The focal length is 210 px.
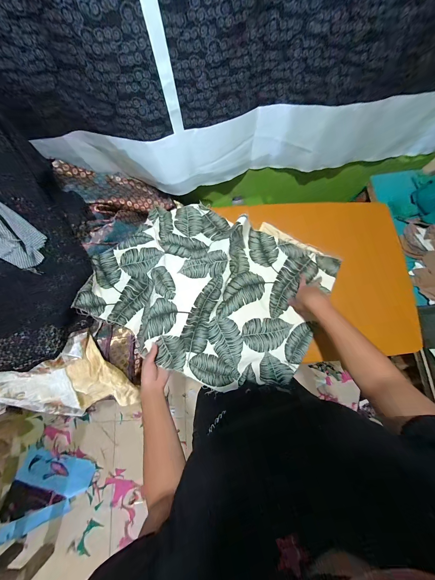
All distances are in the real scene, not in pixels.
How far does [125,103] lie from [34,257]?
409mm

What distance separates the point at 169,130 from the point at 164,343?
56.9cm

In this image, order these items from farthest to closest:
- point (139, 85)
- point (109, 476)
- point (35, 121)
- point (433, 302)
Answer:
point (109, 476) > point (433, 302) > point (35, 121) > point (139, 85)

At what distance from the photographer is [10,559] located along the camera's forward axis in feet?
3.375

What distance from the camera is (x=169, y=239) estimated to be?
61.2 centimetres

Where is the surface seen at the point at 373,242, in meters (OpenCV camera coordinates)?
(0.469, -0.144, 0.637)

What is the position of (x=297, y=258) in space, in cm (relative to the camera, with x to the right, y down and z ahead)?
(24.3, -9.6, 64.1)

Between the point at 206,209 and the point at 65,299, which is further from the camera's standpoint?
the point at 206,209

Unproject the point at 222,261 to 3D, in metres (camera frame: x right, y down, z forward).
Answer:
(0.012, -0.075, 0.560)

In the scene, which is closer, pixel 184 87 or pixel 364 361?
pixel 364 361

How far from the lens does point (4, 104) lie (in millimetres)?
485

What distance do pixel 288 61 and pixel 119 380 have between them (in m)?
0.994

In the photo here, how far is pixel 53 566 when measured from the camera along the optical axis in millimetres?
1111

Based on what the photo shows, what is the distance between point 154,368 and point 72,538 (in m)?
1.469

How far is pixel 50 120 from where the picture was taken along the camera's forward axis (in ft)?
1.777

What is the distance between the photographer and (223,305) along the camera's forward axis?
0.605 metres

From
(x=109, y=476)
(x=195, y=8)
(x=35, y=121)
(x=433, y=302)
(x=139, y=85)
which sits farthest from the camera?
(x=109, y=476)

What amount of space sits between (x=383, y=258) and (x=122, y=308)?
794mm

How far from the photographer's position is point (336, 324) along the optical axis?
42.1 centimetres

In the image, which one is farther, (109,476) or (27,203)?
(109,476)

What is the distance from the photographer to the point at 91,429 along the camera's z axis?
123.3cm

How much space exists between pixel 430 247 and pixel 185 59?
90.9 centimetres

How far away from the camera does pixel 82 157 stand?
27.49 inches
